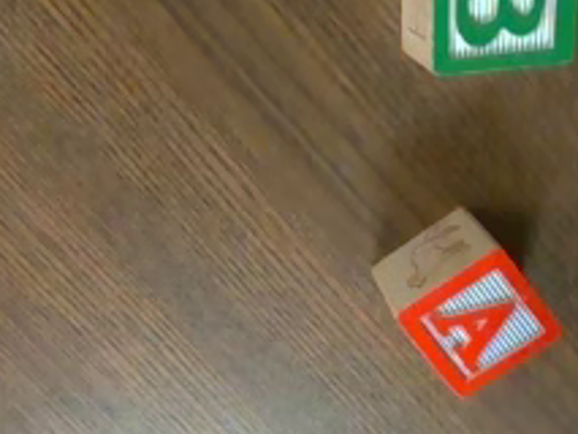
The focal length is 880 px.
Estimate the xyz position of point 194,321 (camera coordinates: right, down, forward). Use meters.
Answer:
(-0.027, 0.030, 0.249)

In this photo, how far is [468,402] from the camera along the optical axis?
26.7 centimetres

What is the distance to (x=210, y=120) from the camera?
231 millimetres

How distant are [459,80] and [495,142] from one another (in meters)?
0.02

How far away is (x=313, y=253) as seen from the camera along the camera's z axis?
246 mm

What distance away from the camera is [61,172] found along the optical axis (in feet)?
0.76

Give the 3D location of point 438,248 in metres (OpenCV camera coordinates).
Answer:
(0.037, 0.008, 0.235)

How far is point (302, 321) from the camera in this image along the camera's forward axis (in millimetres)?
253

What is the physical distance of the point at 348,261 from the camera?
0.25 m

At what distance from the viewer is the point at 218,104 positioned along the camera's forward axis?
0.23 metres

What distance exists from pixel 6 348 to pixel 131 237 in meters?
0.05

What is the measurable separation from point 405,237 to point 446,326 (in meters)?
0.03

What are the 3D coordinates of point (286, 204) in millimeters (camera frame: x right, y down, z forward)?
(-2, -3, 240)

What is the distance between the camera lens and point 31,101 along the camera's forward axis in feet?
0.73

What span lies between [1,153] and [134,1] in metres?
0.05

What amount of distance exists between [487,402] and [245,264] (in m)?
0.08

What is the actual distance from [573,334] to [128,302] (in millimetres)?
126

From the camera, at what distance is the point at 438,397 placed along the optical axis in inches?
10.45
